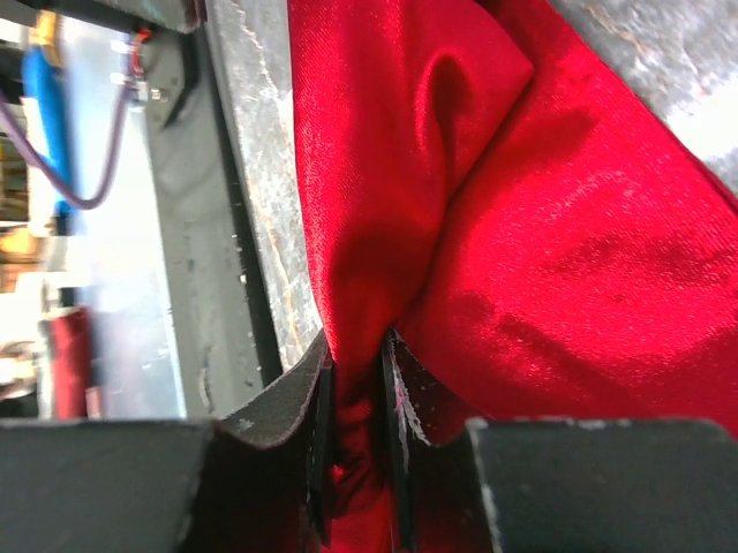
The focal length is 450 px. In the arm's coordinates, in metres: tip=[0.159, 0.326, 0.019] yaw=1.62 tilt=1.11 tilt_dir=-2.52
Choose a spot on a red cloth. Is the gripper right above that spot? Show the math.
Red cloth: pixel (503, 210)
Where the gripper would land: (386, 336)
Gap right in the picture ≈ 0.046 m
Gap up in the picture ≈ 0.039 m
Picture right, in the arm's axes = (cos(yaw), sin(yaw)) = (cos(1.62), sin(1.62)) = (-0.049, 0.999)
Picture up, in the arm's axes = (-sin(yaw), cos(yaw)) = (-0.999, -0.049)
Move = gap right * picture right + gap up * picture up = 0.046 * (-0.049, 0.999) + 0.039 * (-0.999, -0.049) = (-0.041, 0.044) m
New position = tip + move = (0.159, 0.326) + (-0.041, 0.044) = (0.118, 0.370) m
Length of the move = sqrt((-0.041)^2 + 0.044^2) = 0.060 m
Lined up (within 0.02 m)? 0.060 >= 0.02, so no
